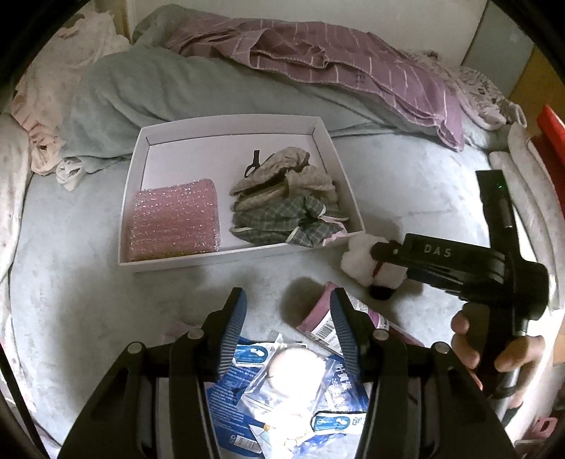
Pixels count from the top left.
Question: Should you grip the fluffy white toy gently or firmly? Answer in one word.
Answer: Gently

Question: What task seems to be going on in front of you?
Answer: Sorting items on a bed

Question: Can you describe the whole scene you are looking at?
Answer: An open white box holding a pink sparkly item and some bunched-up fabric sits on a bed with grey bedding and a purple striped cloth behind it. In front of it are a fluffy white toy and some packets, including blue and white ones. A black gripper reaches in from the bottom, and a hand holds another black gripper at the right.

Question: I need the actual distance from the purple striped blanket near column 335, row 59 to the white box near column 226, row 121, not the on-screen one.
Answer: 19.4 centimetres

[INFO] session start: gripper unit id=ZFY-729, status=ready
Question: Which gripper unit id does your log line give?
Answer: The log line gives the gripper unit id as ZFY-729.

